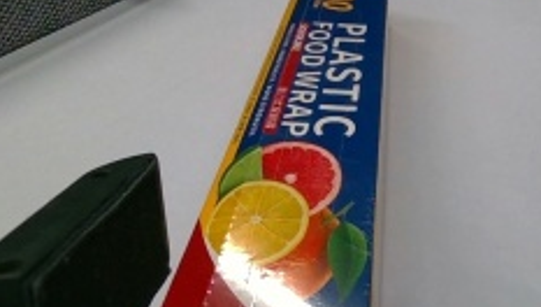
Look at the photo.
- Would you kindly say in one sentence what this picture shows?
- The picture shows a colourful box of plastic food wrap on a white surface, with a black gripper finger at the lower left.
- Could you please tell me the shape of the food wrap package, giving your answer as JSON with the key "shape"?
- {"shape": "long rectangular box"}
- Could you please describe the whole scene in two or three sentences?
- A blue, red and yellow box of plastic food wrap, printed with pictures of citrus fruit, lies on a white surface. A black gripper finger reaches in from the lower left. Part of a dark, textured object is visible in the top left corner.
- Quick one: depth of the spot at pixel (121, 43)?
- 14.5in.
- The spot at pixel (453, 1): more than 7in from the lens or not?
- Yes.
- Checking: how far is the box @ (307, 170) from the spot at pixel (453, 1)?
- 10.9in.
